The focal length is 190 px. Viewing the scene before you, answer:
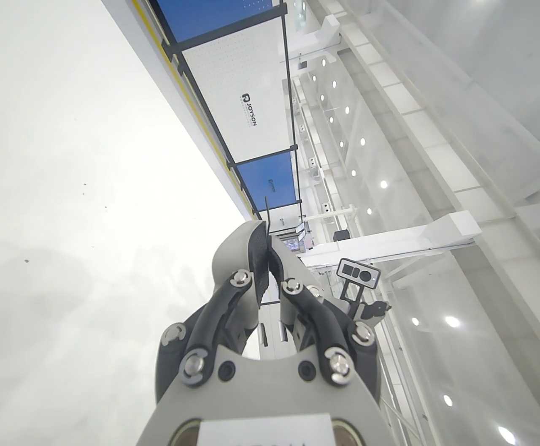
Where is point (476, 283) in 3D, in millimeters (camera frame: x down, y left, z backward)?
(812, -3059, -2689)

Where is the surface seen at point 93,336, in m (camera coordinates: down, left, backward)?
(0.107, 0.166, -0.183)

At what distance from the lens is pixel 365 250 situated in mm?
2961

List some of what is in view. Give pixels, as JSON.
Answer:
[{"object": "strip", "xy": [266, 208]}]

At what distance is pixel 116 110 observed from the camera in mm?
249

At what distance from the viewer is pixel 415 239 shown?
2.844 m

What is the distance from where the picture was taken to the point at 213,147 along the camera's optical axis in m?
1.936

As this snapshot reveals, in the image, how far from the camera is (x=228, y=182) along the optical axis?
2152mm

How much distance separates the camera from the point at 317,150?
525.5 centimetres

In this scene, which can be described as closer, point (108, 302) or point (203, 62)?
point (108, 302)

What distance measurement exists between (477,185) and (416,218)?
89.5cm

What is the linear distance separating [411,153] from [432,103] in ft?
2.607

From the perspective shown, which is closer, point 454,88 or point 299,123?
point 454,88

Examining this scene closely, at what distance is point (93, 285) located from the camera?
189 millimetres

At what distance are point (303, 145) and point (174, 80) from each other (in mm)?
4248

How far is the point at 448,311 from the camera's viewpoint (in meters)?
3.036

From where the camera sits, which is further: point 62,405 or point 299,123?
point 299,123

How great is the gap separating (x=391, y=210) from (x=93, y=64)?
183.02 inches
